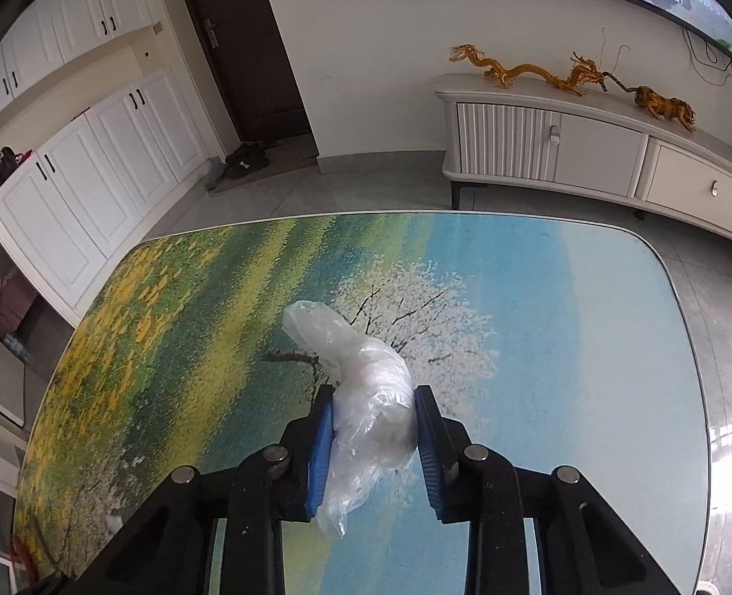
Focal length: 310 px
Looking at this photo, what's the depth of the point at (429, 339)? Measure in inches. 6.0 inches.
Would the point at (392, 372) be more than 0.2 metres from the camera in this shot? No.
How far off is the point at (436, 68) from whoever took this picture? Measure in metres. 0.840 metres.
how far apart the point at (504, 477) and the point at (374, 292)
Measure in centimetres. 13.0 centimetres.
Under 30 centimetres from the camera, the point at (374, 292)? Yes.
